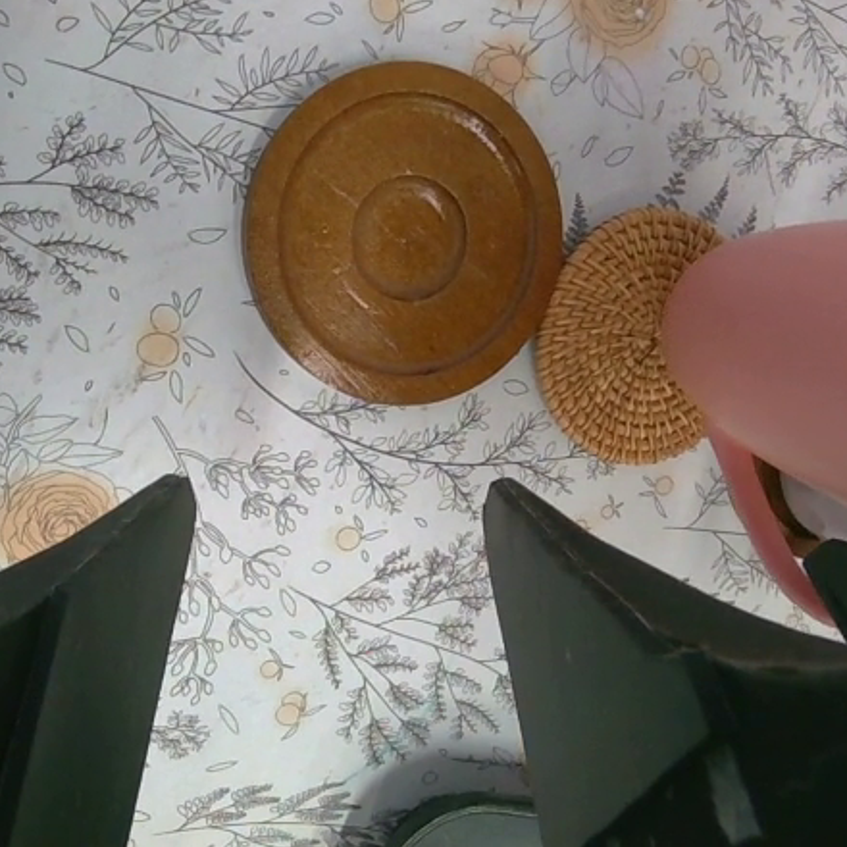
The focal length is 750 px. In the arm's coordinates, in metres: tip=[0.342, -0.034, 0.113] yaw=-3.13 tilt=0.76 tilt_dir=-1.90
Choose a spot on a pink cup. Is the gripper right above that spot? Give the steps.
Pink cup: pixel (815, 339)
Where the gripper would land: (244, 405)
Gap right in the image ~ 0.128 m
Gap up in the image ~ 0.027 m
Image right, in the arm's axes = (cos(yaw), sin(yaw)) = (cos(-3.13), sin(-3.13)) = (-1.000, -0.012)
Image up, in the arm's axes = (-sin(yaw), cos(yaw)) = (0.012, -1.000)
Move = gap right * image right + gap up * image up = 0.128 * (-1.000, -0.012) + 0.027 * (0.012, -1.000) = (-0.128, -0.029) m
New position = tip + move = (0.342, -0.034) + (-0.128, -0.029) = (0.214, -0.063) m
Length of the move = sqrt((-0.128)**2 + (-0.029)**2) = 0.131 m
Lined up (within 0.02 m)? 0.131 >= 0.02, so no
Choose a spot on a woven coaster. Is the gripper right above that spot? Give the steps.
Woven coaster: pixel (613, 397)
Where the gripper would land: (244, 405)
Gap right in the image ~ 0.137 m
Gap up in the image ~ -0.004 m
Image right, in the arm's axes = (cos(yaw), sin(yaw)) = (cos(-3.13), sin(-3.13)) = (-1.000, -0.012)
Image up, in the arm's axes = (-sin(yaw), cos(yaw)) = (0.012, -1.000)
Move = gap right * image right + gap up * image up = 0.137 * (-1.000, -0.012) + (-0.004) * (0.012, -1.000) = (-0.137, 0.002) m
New position = tip + move = (0.342, -0.034) + (-0.137, 0.002) = (0.205, -0.032) m
Length of the move = sqrt((-0.137)**2 + 0.002**2) = 0.137 m
Lined up (within 0.02 m)? 0.137 >= 0.02, so no
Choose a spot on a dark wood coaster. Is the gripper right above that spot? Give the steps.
Dark wood coaster: pixel (403, 220)
Where the gripper would land: (244, 405)
Gap right in the image ~ 0.052 m
Gap up in the image ~ 0.059 m
Image right, in the arm's axes = (cos(yaw), sin(yaw)) = (cos(-3.13), sin(-3.13)) = (-1.000, -0.012)
Image up, in the arm's axes = (-sin(yaw), cos(yaw)) = (0.012, -1.000)
Move = gap right * image right + gap up * image up = 0.052 * (-1.000, -0.012) + 0.059 * (0.012, -1.000) = (-0.051, -0.060) m
New position = tip + move = (0.342, -0.034) + (-0.051, -0.060) = (0.291, -0.094) m
Length of the move = sqrt((-0.051)**2 + (-0.060)**2) = 0.079 m
Lined up (within 0.02 m)? 0.079 >= 0.02, so no
